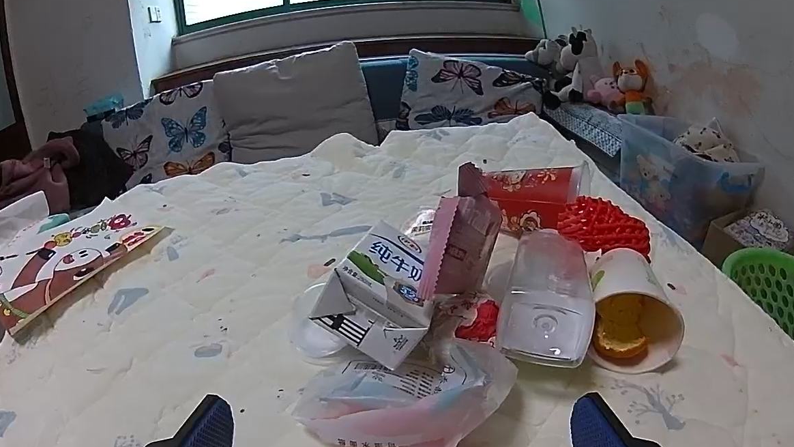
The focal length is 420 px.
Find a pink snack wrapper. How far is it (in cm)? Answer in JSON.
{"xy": [466, 220], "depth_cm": 23.9}
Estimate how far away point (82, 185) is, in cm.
136.9
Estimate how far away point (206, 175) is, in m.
0.639
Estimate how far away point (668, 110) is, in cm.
121.6
